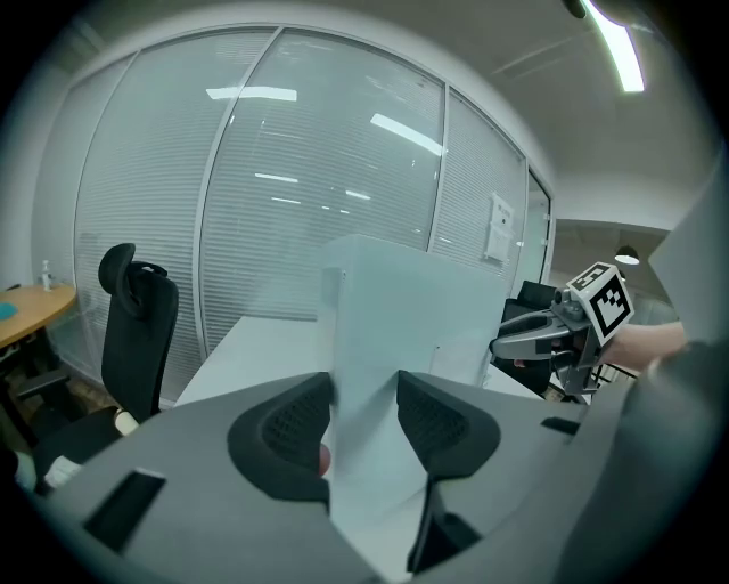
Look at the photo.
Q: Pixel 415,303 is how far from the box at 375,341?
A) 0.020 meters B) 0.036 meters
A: B)
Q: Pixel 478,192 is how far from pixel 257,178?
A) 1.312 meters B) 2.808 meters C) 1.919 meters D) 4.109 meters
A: A)
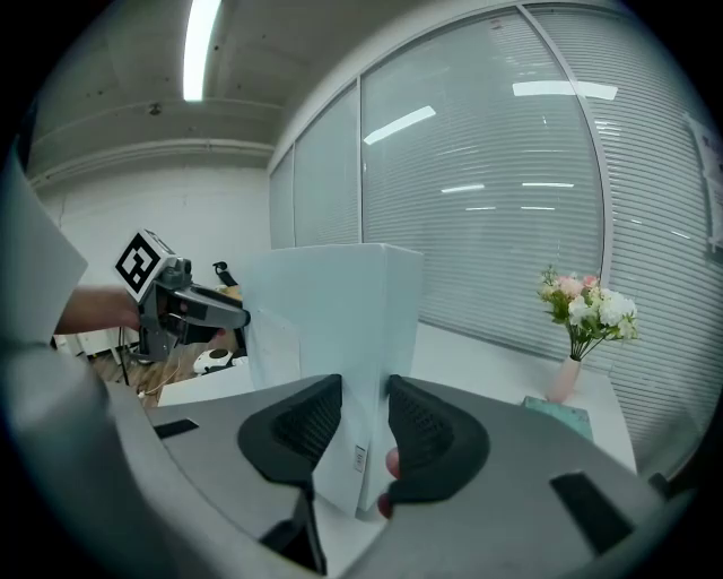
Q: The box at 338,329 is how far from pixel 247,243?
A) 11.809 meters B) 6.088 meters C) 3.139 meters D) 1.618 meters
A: C)
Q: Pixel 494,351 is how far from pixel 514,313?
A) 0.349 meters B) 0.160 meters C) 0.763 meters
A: B)
